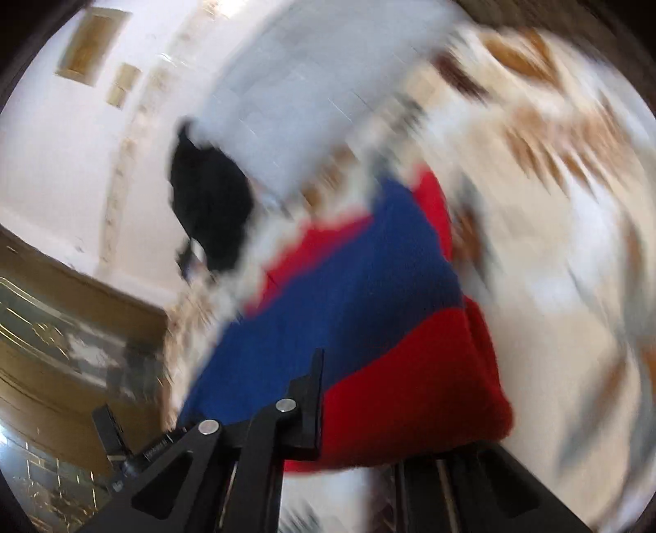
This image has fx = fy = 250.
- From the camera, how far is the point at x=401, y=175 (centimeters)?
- 26.2 centimeters.
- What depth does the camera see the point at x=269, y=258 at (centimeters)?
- 43.9 centimeters.
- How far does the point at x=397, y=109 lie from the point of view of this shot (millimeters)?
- 274 millimeters.
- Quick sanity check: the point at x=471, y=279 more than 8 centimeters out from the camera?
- Yes.
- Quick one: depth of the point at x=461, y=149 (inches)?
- 7.5 inches.
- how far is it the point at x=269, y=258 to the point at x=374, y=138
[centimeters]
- 26.7 centimeters.
